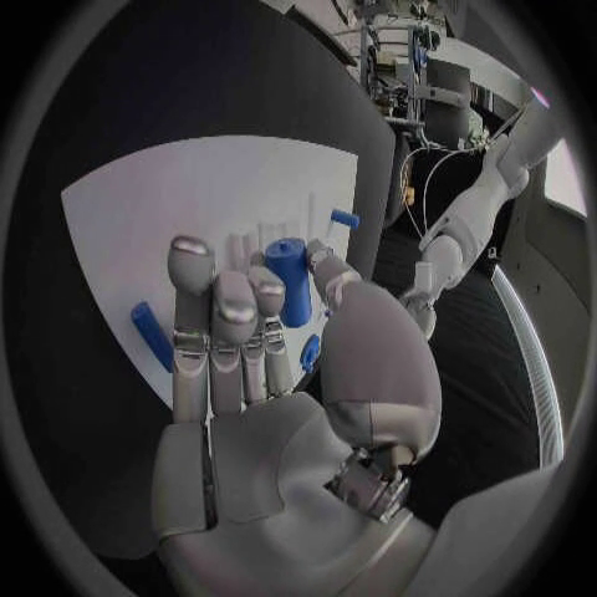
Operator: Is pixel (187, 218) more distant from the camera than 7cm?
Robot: Yep
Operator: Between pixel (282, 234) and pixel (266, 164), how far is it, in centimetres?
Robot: 6.6cm
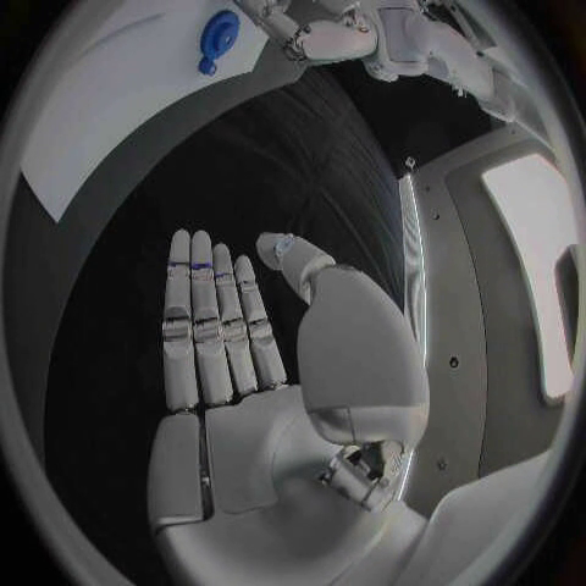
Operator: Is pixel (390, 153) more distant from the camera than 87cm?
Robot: Yep
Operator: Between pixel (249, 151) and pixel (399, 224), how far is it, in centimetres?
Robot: 215.0cm
